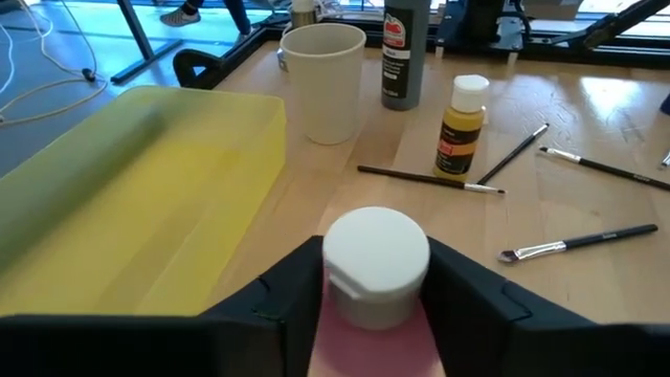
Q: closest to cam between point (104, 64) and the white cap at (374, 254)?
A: The white cap at (374, 254).
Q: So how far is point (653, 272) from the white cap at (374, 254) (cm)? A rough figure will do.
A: ~29 centimeters.
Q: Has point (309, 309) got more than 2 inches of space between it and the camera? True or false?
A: True.
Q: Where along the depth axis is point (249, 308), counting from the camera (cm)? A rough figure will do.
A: ~6 centimeters.
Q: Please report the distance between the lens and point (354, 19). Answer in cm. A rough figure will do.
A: ~62 centimeters.
